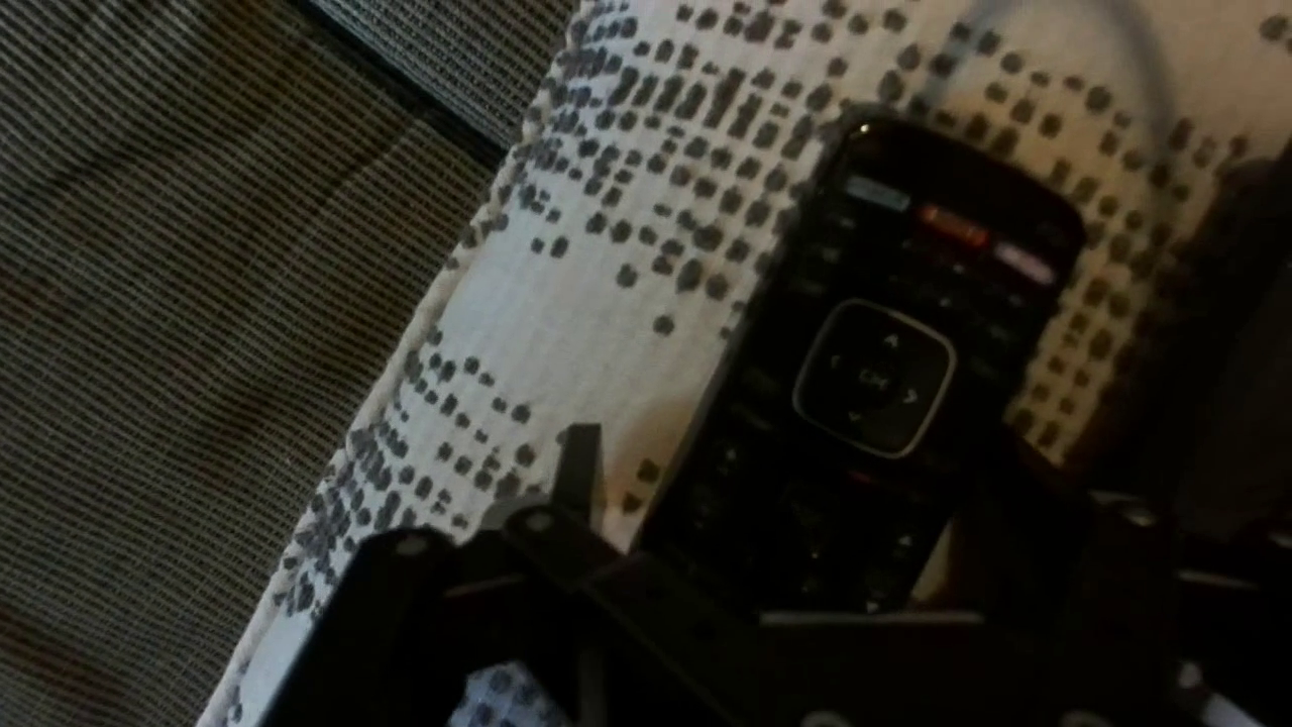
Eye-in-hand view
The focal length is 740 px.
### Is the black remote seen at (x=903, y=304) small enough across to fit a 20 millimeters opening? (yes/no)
no

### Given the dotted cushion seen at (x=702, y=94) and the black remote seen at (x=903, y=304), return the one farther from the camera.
the dotted cushion

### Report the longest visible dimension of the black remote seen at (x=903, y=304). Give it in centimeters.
9.9 centimeters

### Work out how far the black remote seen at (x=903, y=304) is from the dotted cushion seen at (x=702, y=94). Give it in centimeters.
6.8 centimeters

